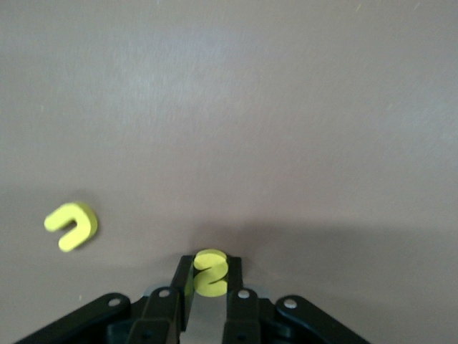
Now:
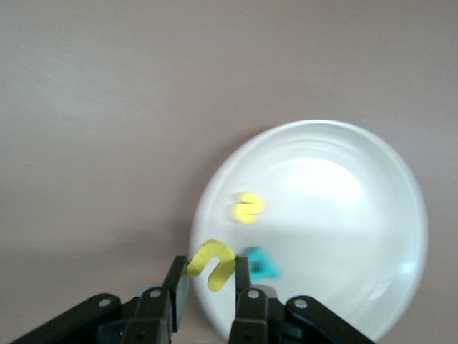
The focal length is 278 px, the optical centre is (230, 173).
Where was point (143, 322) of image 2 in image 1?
on the gripper
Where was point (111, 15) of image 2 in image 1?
out of view
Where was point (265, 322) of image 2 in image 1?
on the gripper
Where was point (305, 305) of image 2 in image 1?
on the gripper
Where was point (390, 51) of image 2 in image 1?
out of view
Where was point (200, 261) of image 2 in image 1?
moved
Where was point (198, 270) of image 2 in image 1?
moved
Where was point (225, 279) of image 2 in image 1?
moved
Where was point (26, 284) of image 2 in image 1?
[358, 172]
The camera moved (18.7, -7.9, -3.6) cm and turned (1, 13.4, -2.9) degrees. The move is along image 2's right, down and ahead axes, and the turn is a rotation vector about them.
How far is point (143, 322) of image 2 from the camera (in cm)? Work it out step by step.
Match in image 1: it moves with the camera, so can't triangulate
Estimated depth ~ 9.5 cm
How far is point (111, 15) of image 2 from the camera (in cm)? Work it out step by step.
Match in image 1: out of view, so can't triangulate
Estimated depth ~ 21.2 cm
